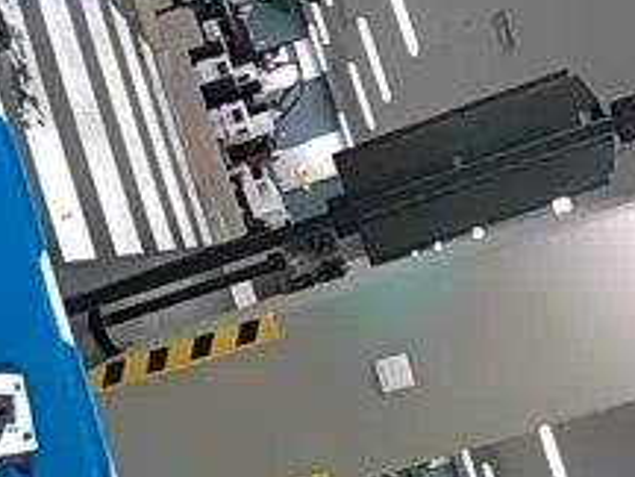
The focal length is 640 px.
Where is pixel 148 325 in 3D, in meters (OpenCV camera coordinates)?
(-0.972, 0.496, 3.569)

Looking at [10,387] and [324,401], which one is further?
[324,401]

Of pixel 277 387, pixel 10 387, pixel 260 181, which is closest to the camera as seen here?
pixel 10 387

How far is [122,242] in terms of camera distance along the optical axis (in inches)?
136.83

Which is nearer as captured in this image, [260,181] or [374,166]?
[374,166]

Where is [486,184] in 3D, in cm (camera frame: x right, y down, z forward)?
(44.9, -14.9, 179.8)

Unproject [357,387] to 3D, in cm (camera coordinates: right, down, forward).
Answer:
(13.9, 56.5, 248.9)

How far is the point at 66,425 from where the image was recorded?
1.633 feet

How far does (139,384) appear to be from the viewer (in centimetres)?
248.0

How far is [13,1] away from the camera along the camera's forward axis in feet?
9.56

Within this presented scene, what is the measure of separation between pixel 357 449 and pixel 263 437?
360mm

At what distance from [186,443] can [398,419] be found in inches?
32.31

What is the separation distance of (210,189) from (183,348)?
5.08 meters

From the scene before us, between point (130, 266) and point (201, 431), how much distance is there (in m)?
1.37

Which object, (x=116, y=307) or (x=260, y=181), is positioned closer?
(x=116, y=307)

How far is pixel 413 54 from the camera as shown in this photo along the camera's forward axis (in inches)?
281.86

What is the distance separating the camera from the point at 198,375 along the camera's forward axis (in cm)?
248.3

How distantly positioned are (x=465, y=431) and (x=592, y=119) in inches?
49.57

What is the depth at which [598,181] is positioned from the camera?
1.87 meters

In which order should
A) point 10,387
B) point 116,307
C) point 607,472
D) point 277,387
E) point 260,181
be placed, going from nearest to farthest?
point 10,387 → point 277,387 → point 116,307 → point 607,472 → point 260,181

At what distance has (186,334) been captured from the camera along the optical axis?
2.63m

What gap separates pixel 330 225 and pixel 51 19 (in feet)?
8.64

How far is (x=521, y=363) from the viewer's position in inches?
98.24
